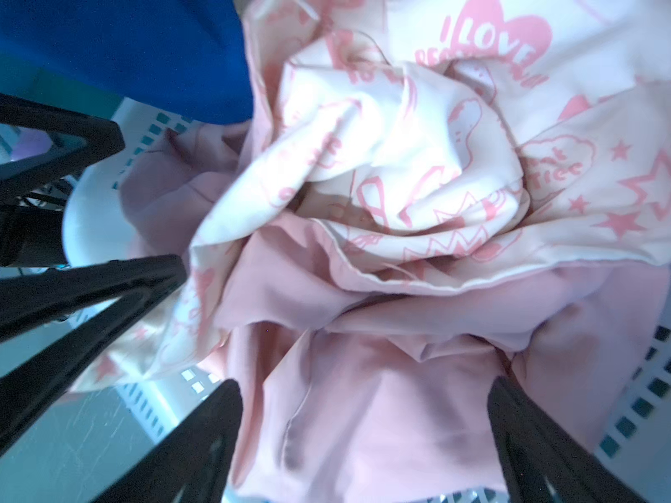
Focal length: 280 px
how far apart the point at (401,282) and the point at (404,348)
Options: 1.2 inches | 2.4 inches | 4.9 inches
1.2 inches
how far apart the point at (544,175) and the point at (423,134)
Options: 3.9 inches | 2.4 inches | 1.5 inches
2.4 inches
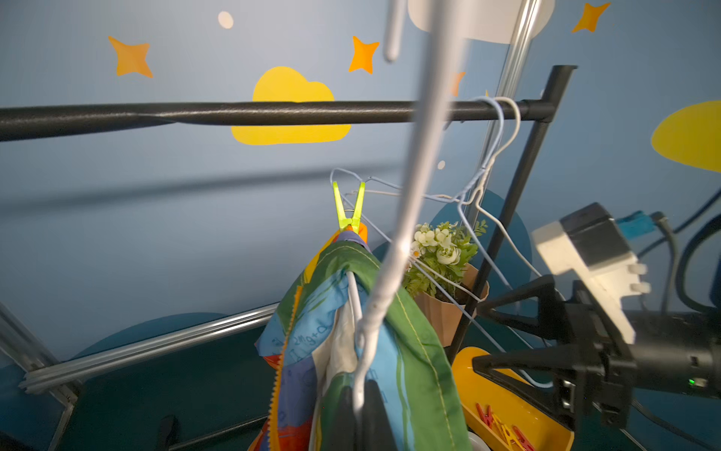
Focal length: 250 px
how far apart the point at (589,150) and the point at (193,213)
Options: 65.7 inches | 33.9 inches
33.9 inches
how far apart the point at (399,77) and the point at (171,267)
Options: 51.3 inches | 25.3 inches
25.3 inches
